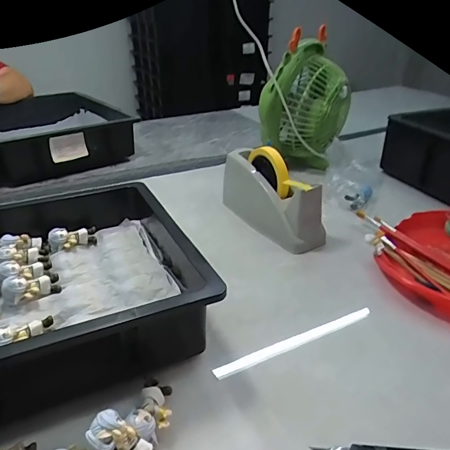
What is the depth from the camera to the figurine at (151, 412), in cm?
36.2
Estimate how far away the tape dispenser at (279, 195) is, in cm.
67.6
